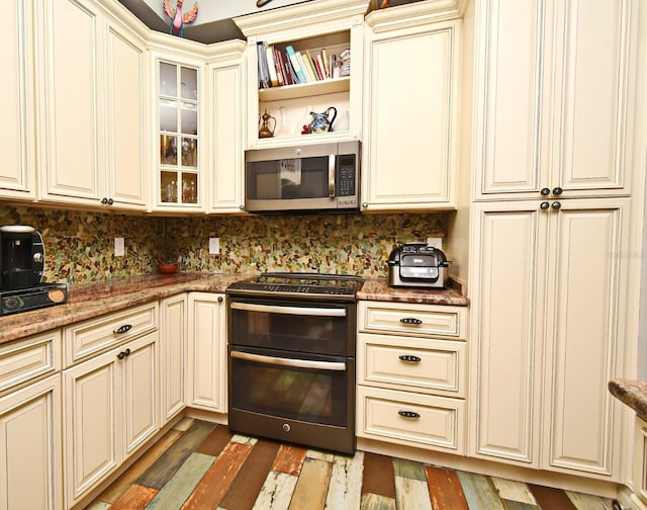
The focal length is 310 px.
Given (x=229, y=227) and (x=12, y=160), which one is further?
(x=229, y=227)

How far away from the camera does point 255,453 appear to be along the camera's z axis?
5.51ft

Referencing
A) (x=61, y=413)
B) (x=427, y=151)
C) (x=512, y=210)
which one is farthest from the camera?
(x=427, y=151)

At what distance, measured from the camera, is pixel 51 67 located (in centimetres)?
139

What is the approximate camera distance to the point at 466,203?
1561mm

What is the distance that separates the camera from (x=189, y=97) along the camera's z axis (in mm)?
2051

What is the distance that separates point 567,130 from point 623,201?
382mm

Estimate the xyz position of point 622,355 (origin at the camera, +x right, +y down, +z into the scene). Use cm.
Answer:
(130, 44, 133)

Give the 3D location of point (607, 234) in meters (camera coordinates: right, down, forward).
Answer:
(1.22, -0.09, 1.32)

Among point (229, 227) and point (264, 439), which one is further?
point (229, 227)

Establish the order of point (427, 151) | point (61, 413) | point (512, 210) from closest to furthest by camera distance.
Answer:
1. point (61, 413)
2. point (512, 210)
3. point (427, 151)

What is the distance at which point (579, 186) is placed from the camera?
4.38 ft

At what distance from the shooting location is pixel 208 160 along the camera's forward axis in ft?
6.90

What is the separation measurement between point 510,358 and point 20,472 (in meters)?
1.97

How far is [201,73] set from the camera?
6.73 ft

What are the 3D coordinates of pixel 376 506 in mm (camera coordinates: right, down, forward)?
(234, 1107, 1353)

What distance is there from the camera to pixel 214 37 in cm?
224

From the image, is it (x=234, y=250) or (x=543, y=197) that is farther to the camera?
(x=234, y=250)

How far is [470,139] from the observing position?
1501 millimetres

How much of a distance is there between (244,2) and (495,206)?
207 cm

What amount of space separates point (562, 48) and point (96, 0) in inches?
88.4

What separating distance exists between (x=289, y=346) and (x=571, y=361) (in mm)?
1350

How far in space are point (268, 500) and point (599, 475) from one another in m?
1.49
